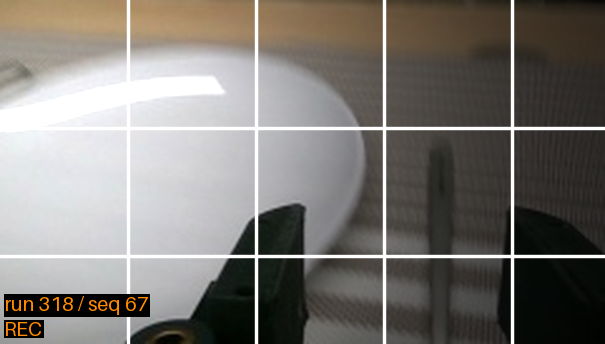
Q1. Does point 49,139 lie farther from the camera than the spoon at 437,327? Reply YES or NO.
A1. YES

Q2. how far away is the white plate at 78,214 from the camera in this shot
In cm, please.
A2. 23.9

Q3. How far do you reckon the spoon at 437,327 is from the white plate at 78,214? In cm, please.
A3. 15.6

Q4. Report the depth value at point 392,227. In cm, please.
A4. 21.5

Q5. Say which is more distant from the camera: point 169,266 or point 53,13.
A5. point 53,13

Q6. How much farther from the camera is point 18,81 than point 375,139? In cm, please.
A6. 8.7

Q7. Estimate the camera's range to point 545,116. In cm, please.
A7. 26.3

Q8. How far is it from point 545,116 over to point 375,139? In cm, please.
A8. 8.6

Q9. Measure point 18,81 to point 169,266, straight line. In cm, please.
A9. 20.6

